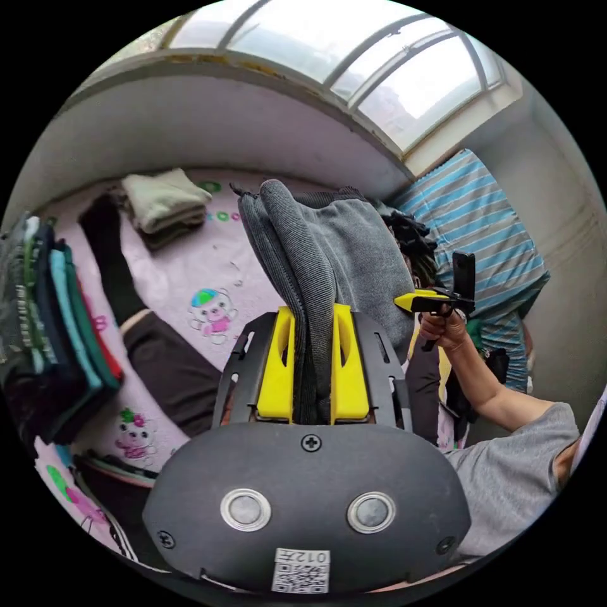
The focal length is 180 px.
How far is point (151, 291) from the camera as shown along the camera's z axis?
0.322 metres

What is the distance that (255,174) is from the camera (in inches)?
26.28

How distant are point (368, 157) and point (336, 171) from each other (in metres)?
0.223

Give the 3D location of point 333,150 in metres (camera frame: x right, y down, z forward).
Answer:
(0.145, -0.806, 0.692)

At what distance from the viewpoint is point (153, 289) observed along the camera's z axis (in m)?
0.325

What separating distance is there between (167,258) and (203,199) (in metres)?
0.199

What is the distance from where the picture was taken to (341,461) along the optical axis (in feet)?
0.135

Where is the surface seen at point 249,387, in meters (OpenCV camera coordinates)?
(-0.024, 0.034, 0.069)

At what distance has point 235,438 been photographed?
0.046 metres

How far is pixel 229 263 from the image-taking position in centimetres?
45.5

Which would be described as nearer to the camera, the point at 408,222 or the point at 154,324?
the point at 154,324

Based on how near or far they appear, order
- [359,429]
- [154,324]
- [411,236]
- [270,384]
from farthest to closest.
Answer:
1. [411,236]
2. [154,324]
3. [270,384]
4. [359,429]

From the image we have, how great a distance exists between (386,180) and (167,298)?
150.3cm

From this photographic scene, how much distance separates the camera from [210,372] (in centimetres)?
33.6

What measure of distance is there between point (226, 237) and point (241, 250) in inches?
2.50

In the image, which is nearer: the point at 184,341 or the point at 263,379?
the point at 263,379

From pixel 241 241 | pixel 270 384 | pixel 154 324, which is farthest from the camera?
pixel 241 241

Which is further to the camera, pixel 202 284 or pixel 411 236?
pixel 411 236

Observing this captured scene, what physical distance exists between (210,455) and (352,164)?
123.5cm

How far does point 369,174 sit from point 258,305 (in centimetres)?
116.3

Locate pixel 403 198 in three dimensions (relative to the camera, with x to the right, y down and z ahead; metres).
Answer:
(0.855, -0.959, 1.239)

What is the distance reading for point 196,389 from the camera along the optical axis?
0.301m

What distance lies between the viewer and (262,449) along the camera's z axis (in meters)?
0.044
